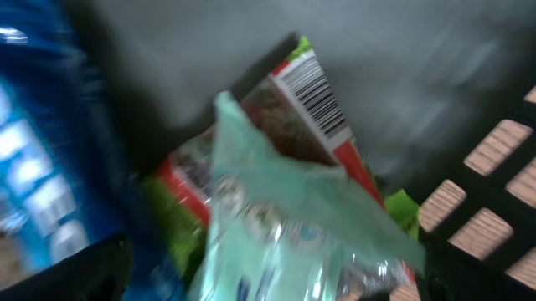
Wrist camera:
Q: From where the fingers are now, what move reaches the blue Oreo pack near (71, 201)? Give all three directions. (in centimeters)
A: left 8 centimeters / up 1 centimeter / forward 1 centimeter
